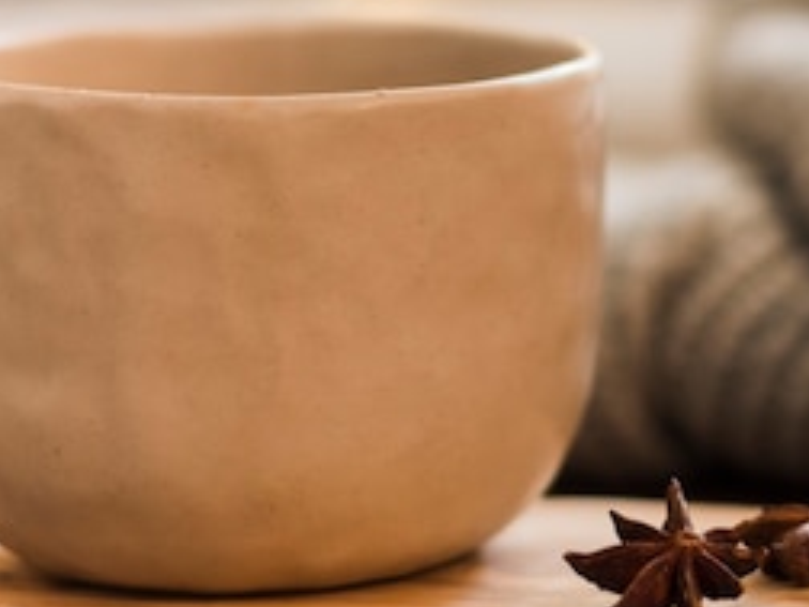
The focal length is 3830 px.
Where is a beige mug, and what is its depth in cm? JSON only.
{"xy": [245, 293], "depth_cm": 51.2}
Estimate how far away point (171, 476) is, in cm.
51.5
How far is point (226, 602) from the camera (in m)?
0.53
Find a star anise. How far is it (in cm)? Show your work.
Location: (666, 566)
Endpoints: (576, 570), (756, 560)
Size in pixels = √((756 - 576)² + (570 - 560)²) = 180 px
Actual size ≈ 2.4 cm
Depth = focal length · actual size / size in pixels = 3830 · 2.4 / 180 = 51.1 cm
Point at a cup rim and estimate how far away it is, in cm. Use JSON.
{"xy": [97, 33], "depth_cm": 57.0}
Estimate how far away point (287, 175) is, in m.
0.51
